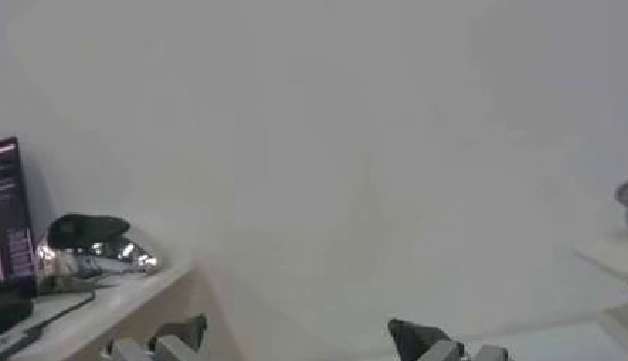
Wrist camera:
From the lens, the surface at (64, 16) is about 76.4 cm away.
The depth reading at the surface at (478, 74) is 66.7 cm.
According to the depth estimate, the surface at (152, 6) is 73.9 cm from the camera.
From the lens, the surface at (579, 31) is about 64.9 cm away.
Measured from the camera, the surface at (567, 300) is 65.4 cm away.
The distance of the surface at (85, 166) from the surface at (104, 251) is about 17.0 cm.
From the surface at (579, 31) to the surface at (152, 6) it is 61.1 cm.
